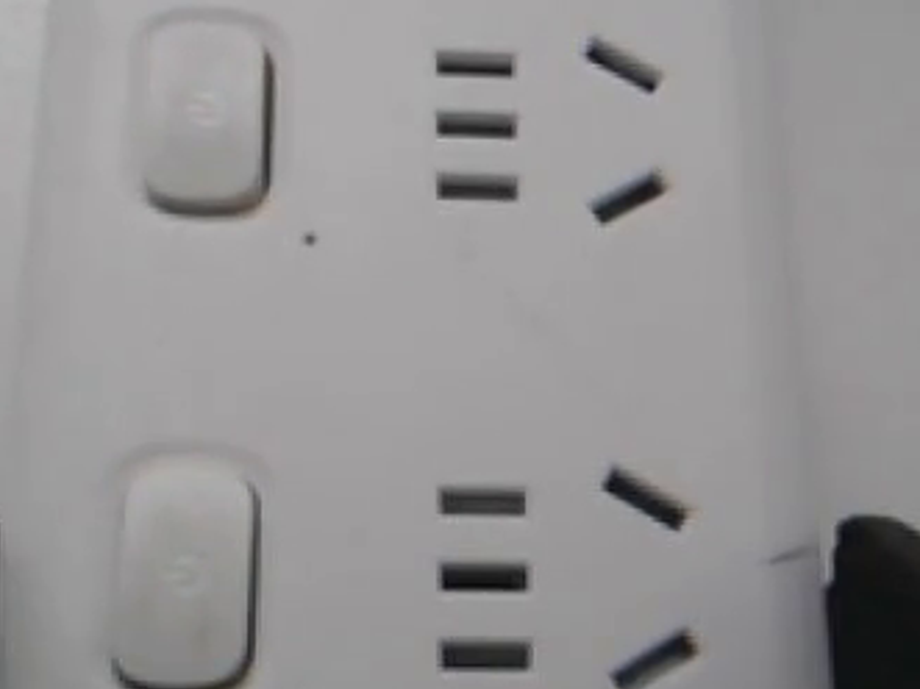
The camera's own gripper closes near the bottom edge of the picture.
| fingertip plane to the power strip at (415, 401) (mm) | 7 |
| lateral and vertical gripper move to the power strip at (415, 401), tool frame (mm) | 1 left, 23 up |
